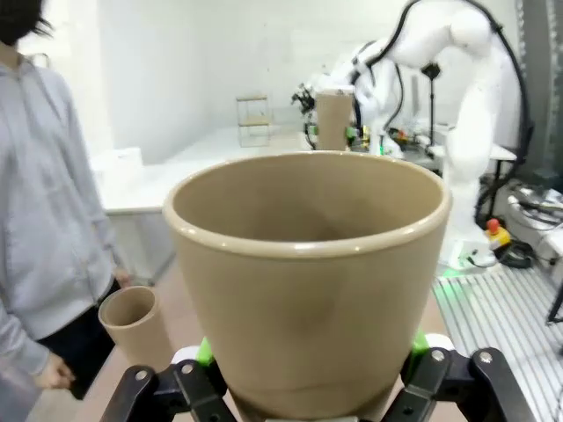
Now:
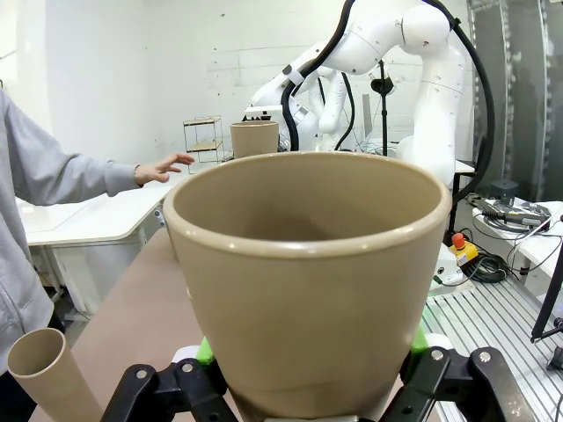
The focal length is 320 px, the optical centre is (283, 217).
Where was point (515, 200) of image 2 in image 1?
[550, 191]
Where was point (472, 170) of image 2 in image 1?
[514, 157]
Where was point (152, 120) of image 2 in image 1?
[203, 94]
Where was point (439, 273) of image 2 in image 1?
[472, 255]
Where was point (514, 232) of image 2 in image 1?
[544, 223]
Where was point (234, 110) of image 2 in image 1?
[284, 86]
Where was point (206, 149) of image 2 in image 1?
[257, 124]
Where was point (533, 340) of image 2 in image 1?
[548, 324]
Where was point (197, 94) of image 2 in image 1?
[248, 69]
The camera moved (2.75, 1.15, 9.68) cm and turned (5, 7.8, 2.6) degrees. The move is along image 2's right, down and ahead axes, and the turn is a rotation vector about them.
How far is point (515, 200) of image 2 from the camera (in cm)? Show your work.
In image 1: (550, 191)
Lens distortion: too large to triangulate
Depth ~ 107.7 cm
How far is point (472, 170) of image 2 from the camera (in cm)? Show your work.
In image 1: (514, 157)
Lens distortion: too large to triangulate
Depth ~ 192.3 cm
